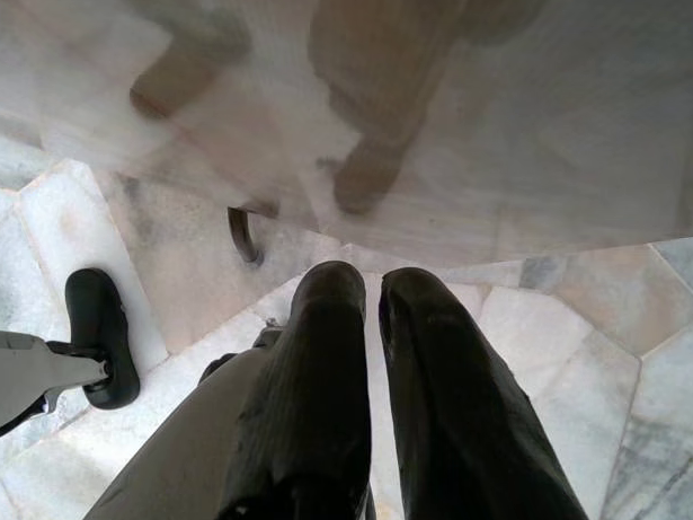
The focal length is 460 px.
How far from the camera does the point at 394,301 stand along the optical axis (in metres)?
0.092

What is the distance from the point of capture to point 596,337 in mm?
659

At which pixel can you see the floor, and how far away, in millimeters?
(571,316), 657 millimeters

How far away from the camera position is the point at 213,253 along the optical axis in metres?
0.628

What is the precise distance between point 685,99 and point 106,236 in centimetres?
67.8

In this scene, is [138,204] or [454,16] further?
[138,204]

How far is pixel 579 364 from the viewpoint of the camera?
66.2 centimetres

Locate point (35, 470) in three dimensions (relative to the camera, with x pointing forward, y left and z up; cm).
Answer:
(64.9, 44.4, -30.1)

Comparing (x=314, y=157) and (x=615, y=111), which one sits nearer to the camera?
(x=615, y=111)

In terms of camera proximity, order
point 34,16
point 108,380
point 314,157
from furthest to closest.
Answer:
1. point 108,380
2. point 314,157
3. point 34,16

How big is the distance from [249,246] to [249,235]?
0.017 metres

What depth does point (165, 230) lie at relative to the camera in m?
0.625

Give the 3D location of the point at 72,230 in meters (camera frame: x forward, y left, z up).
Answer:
(0.626, 0.381, 0.041)

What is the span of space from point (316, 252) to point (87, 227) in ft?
1.047

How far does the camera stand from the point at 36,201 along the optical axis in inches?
24.56

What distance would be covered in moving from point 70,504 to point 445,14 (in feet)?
2.671

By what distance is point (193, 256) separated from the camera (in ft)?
2.061

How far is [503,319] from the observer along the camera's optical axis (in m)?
0.656
